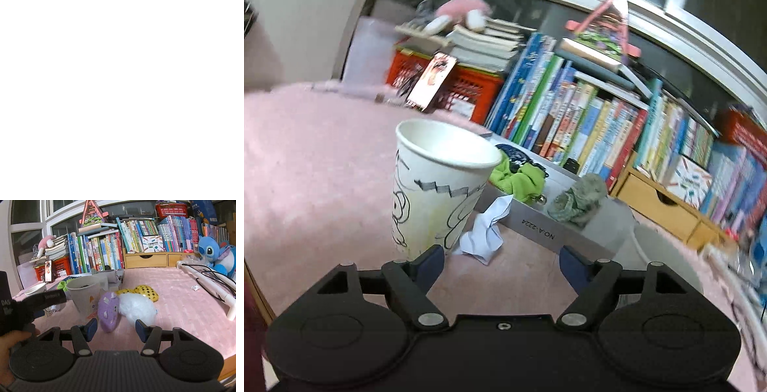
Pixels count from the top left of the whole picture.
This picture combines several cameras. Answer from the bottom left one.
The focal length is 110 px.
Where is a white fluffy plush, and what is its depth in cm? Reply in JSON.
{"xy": [137, 308], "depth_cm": 19.2}
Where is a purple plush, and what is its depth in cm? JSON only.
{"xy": [108, 312], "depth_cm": 17.8}
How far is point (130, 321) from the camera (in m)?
0.186
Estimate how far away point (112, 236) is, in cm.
59.3
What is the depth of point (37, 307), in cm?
12.9
